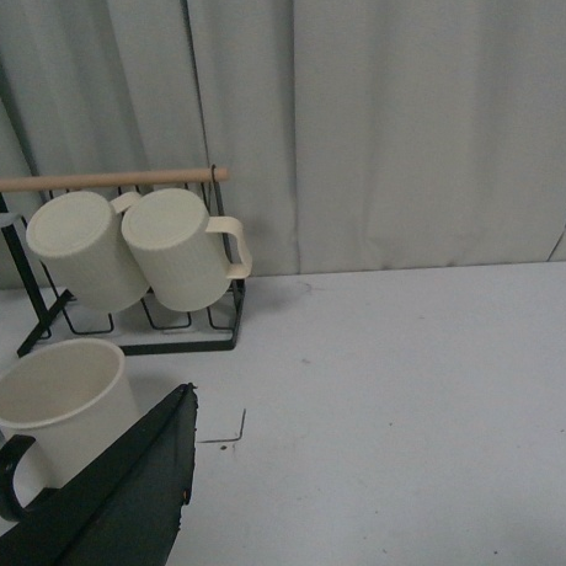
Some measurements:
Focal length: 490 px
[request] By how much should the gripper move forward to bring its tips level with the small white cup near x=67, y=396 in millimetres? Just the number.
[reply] 218
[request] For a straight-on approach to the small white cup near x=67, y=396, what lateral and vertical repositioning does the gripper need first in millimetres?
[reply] left by 229, then down by 214
